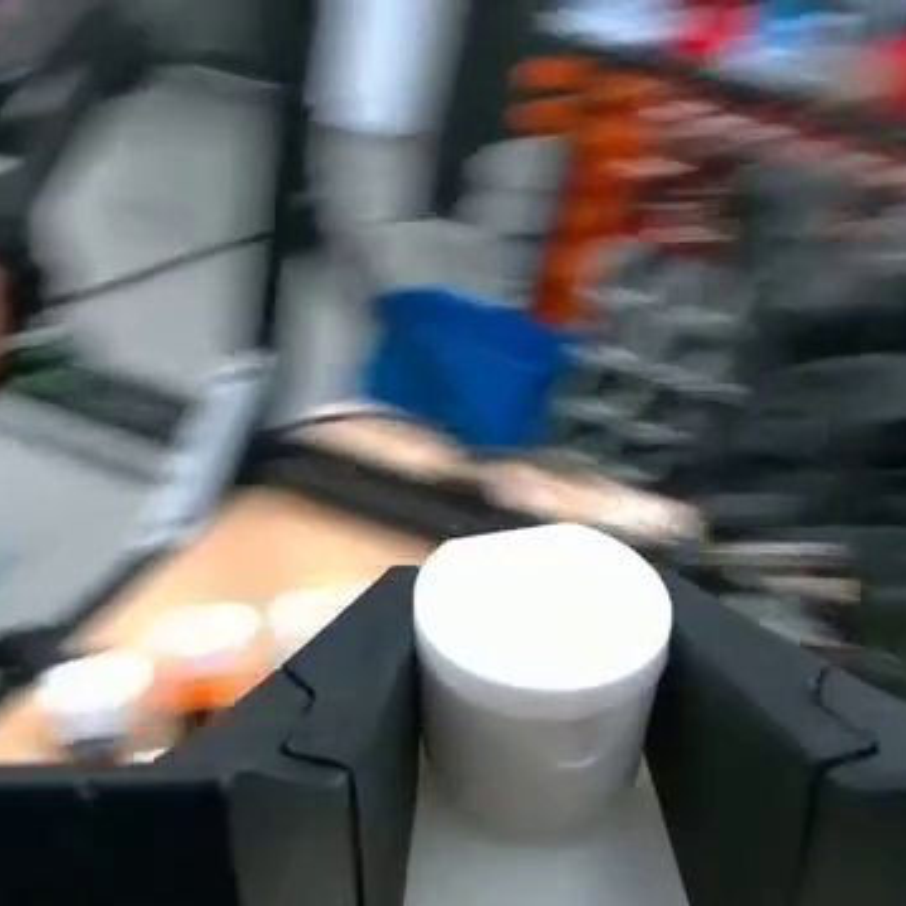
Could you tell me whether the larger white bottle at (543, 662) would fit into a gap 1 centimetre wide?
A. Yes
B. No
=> B
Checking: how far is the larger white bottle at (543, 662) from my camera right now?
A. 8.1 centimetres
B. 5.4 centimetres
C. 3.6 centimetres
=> A
